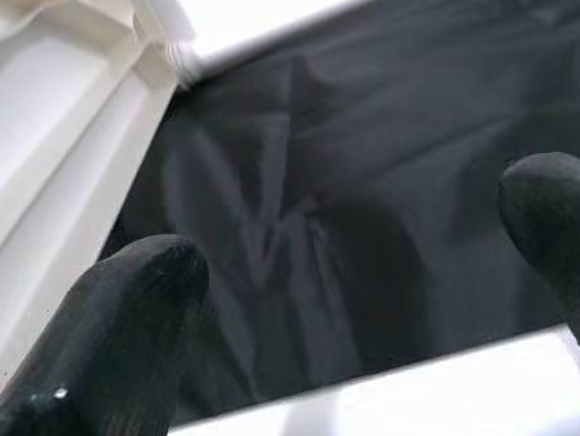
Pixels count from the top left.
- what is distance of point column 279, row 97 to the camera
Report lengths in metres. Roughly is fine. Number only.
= 0.47
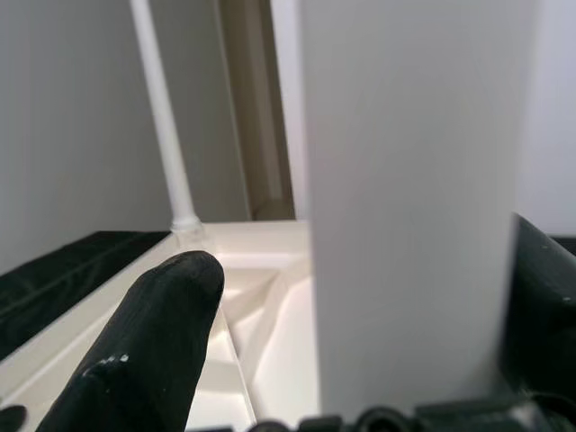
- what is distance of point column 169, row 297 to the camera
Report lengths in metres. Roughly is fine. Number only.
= 0.07
